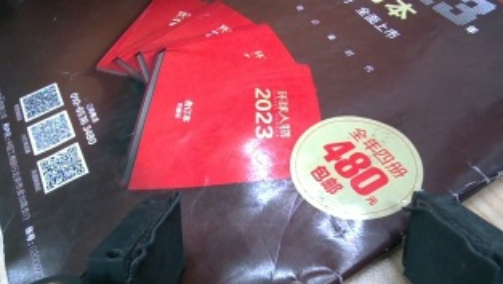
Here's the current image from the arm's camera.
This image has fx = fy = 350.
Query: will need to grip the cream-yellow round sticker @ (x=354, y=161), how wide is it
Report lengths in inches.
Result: 1.7
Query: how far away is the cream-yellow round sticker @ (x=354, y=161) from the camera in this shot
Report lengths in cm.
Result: 11.6
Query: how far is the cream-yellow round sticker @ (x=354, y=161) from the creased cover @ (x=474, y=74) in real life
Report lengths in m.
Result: 0.065
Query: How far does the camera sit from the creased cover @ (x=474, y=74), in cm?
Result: 13.4
